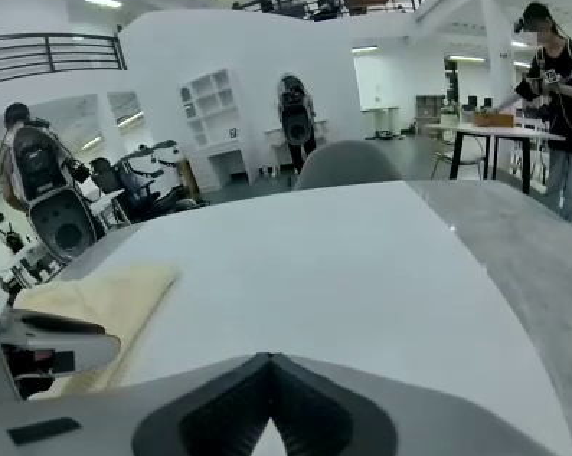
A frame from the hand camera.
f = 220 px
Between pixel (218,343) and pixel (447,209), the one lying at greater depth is pixel (447,209).
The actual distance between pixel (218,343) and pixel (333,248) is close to 193mm.
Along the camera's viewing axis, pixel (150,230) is 531mm out.
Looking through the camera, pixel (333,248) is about 302mm away.
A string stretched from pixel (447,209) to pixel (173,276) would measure 469mm.
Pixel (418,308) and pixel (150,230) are 609mm apart.
